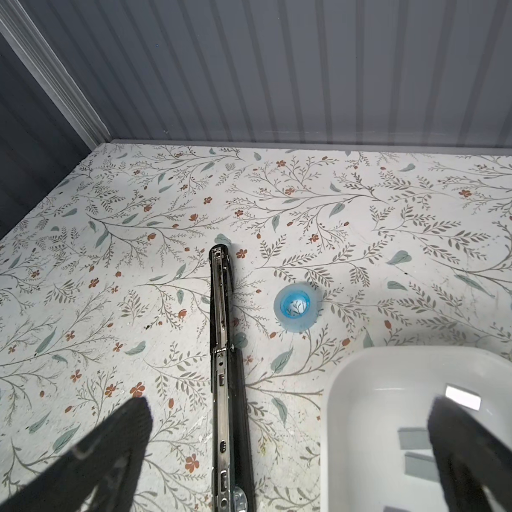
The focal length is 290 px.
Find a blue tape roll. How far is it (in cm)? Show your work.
Position in the image: (298, 301)
Endpoints: (280, 290), (313, 323)
Size in the image = sqrt((313 - 280)^2 + (323 - 290)^2) = 47 px
Real size ≈ 5.4 cm
Depth = focal length * real size / size in the image = 290 * 5.4 / 47 = 33.3 cm
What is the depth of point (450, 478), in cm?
8.3
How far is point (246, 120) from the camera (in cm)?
59.1
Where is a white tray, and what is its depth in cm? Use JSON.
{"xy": [383, 388], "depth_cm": 27.5}
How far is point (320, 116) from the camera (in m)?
0.534
